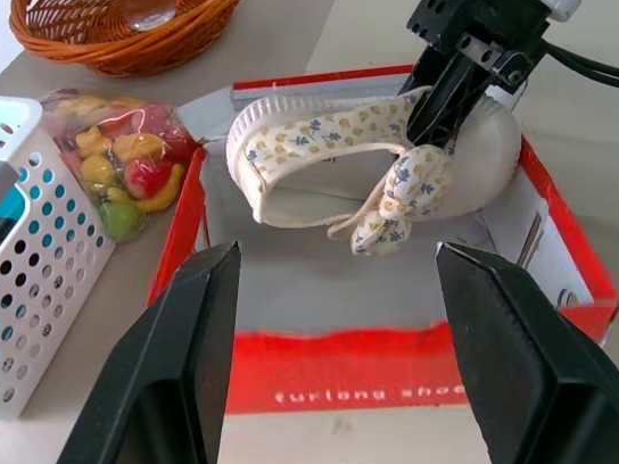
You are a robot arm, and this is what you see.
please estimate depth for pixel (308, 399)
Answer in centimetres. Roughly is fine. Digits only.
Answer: 25
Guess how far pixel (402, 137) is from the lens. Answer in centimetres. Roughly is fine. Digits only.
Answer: 24
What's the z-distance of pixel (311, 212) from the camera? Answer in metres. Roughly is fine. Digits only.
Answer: 0.25
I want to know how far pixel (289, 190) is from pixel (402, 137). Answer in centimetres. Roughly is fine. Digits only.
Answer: 7
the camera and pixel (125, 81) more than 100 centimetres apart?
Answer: Nope.
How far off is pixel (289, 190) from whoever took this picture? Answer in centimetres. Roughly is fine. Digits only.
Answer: 25
